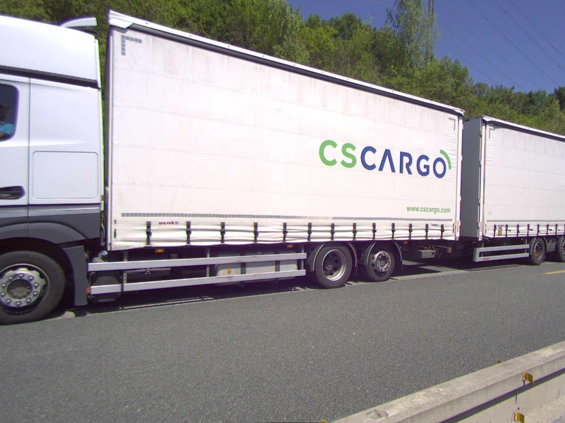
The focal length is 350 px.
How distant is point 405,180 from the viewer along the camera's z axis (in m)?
7.63

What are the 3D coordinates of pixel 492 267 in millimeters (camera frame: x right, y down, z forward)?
(5759, 1475, 9283)

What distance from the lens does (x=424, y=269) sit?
28.7 feet

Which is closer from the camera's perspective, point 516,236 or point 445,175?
point 445,175

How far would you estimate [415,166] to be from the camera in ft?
25.6

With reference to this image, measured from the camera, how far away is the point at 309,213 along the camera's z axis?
6.45 meters

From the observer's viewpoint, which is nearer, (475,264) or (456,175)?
(456,175)

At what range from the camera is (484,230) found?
9726 millimetres

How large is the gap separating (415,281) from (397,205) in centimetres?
162

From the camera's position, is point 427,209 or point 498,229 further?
point 498,229

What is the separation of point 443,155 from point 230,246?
5.66 m

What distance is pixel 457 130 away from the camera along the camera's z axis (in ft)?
27.9

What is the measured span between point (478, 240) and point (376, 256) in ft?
14.7

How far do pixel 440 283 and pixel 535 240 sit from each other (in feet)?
19.0

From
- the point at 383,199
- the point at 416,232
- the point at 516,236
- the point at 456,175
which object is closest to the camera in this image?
the point at 383,199

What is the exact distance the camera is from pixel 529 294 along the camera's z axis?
20.5 ft

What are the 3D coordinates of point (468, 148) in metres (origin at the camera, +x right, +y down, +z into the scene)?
(4.75, -1.53, 8.68)

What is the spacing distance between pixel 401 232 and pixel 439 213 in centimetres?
132

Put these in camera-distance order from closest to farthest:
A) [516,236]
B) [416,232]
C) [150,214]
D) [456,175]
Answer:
[150,214] < [416,232] < [456,175] < [516,236]

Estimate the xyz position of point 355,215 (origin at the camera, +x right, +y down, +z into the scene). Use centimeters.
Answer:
(148, 7, 698)

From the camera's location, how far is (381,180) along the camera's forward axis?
286 inches

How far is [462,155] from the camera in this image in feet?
28.2

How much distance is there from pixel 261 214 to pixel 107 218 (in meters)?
2.31
